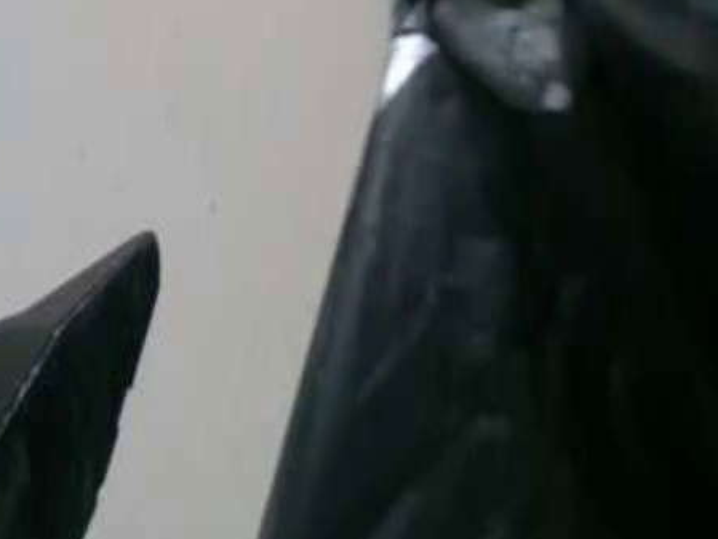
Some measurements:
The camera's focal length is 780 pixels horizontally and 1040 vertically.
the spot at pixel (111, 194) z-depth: 42 centimetres
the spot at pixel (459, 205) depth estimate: 20 centimetres
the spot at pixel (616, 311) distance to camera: 19 centimetres
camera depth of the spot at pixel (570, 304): 19 centimetres
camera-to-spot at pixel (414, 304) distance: 20 centimetres
